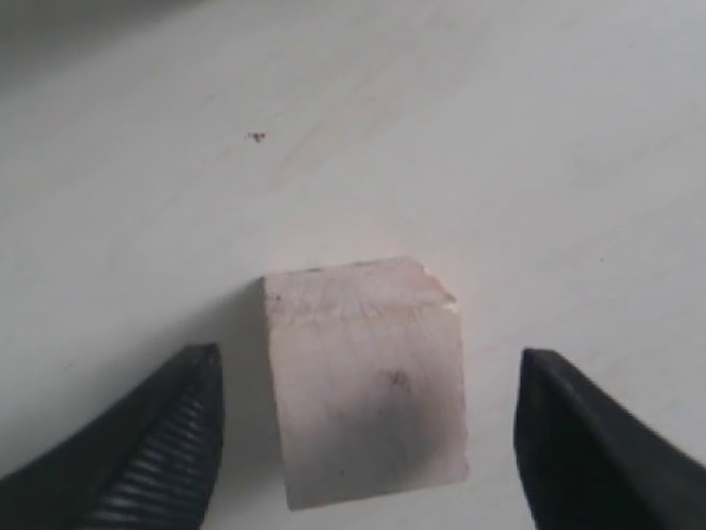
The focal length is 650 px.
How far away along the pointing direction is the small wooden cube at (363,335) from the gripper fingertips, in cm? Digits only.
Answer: 1.3
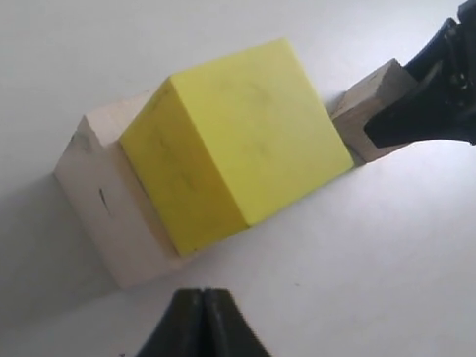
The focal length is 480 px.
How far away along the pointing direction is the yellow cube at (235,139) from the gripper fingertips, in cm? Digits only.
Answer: 6.6
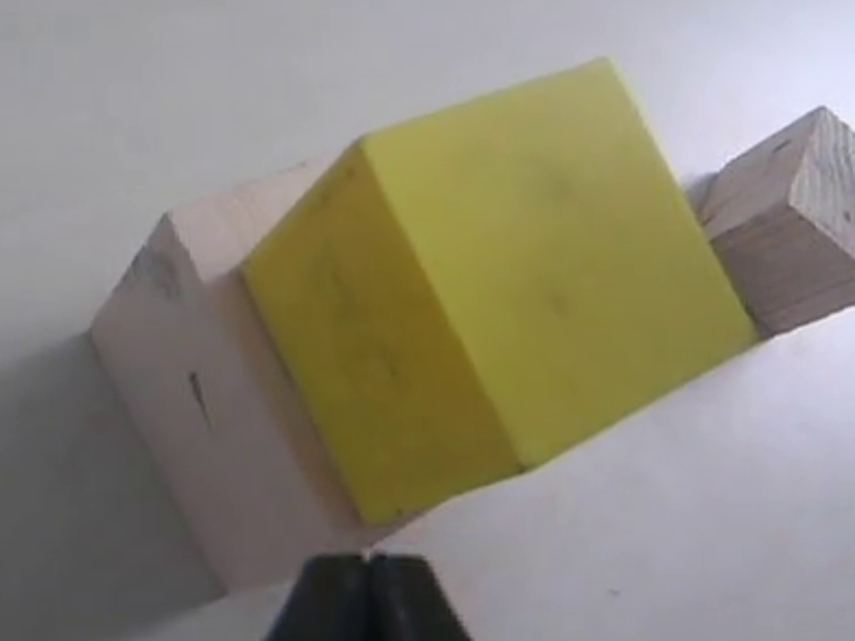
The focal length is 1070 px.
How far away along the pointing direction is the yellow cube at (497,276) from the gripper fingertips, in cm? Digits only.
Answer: 6.7
